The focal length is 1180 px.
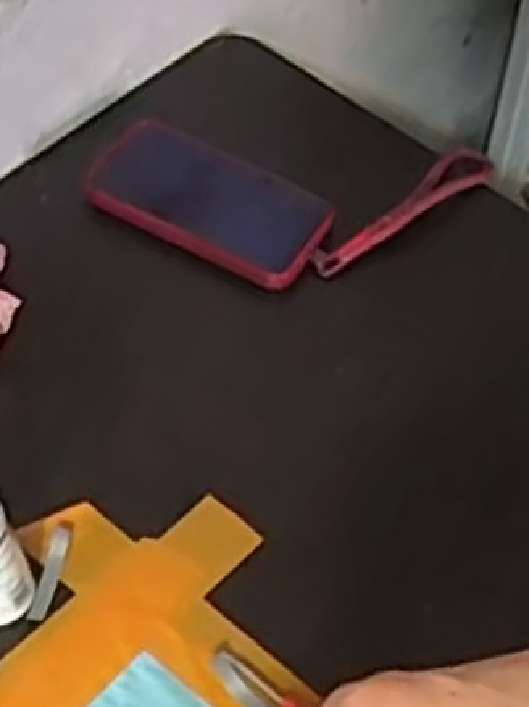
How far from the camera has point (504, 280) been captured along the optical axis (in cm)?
76.1

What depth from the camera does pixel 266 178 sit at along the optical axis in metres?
0.796

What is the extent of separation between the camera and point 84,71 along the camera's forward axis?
829 mm

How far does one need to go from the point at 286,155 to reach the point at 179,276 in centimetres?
15.1

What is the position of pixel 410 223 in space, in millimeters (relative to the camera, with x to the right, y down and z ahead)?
(96, -85, 775)

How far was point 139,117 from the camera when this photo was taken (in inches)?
32.98

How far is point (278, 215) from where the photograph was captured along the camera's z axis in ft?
2.619

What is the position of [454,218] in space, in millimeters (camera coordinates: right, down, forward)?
(125, -88, 775)

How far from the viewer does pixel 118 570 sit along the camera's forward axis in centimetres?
63.4

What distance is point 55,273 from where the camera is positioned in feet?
2.539

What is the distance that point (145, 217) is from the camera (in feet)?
2.580

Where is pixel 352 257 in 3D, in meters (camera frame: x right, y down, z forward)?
(0.057, -0.062, 0.766)

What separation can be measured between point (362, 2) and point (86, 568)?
61.4 centimetres

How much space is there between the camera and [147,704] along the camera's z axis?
23.49 inches
